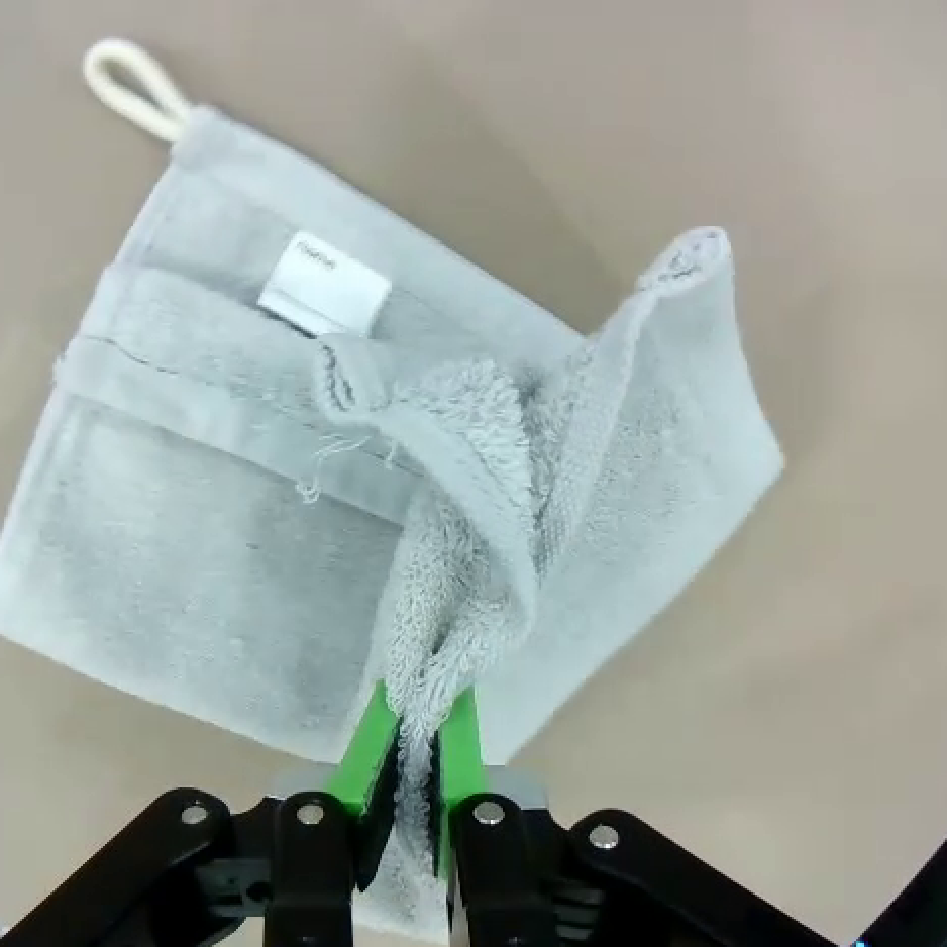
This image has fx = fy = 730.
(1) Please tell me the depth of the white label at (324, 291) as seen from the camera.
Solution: 7.9 in
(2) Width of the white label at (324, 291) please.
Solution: 1.3 in
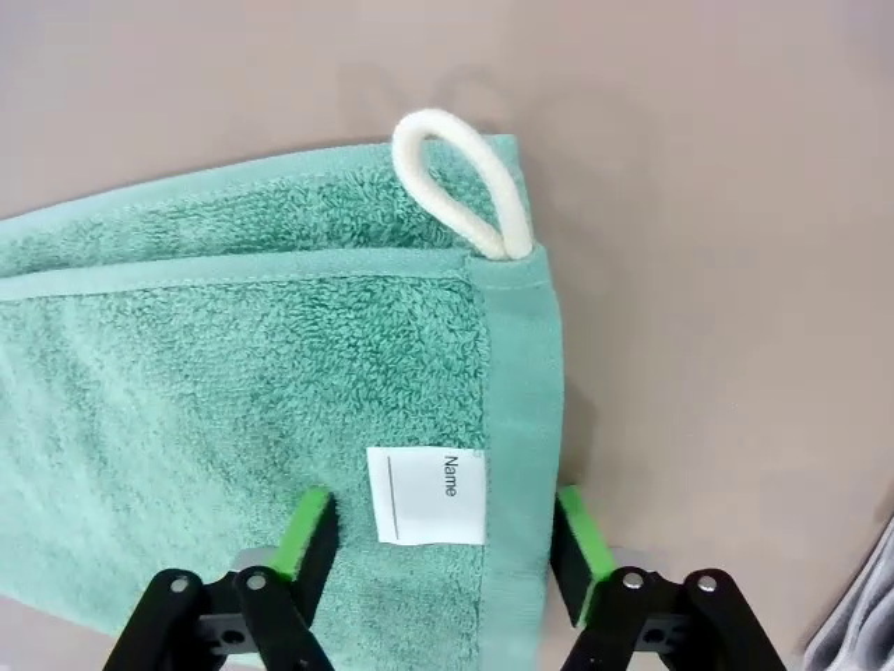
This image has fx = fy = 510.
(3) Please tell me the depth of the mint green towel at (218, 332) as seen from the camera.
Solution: 4.7 in
